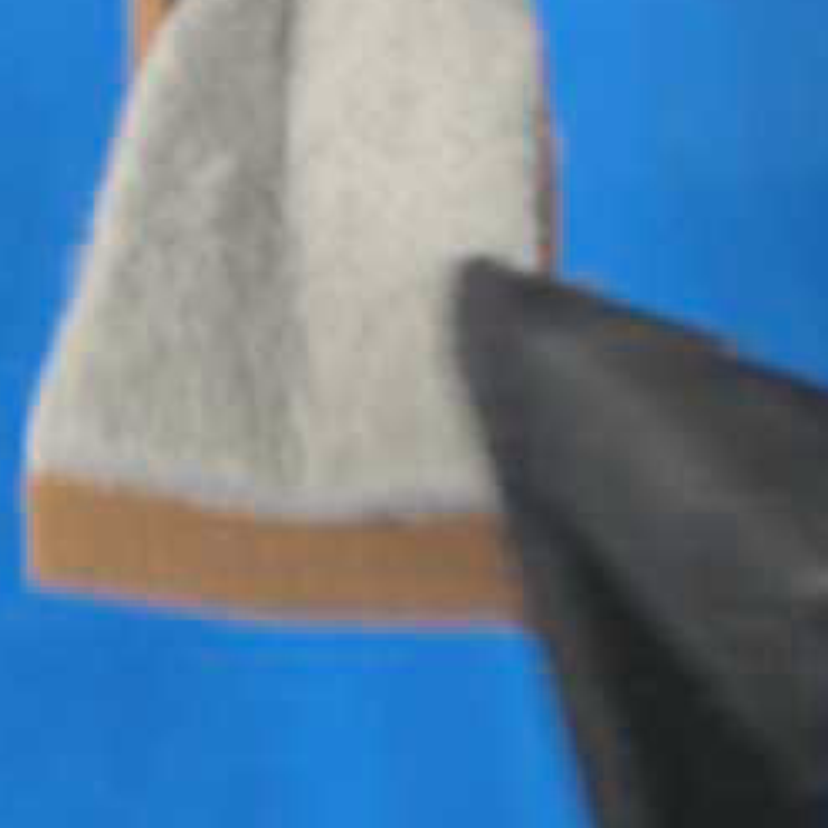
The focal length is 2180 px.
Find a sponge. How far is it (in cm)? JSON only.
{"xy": [303, 259], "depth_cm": 23.4}
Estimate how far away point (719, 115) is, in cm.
42.8
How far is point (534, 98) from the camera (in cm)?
23.8
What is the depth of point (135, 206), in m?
0.235
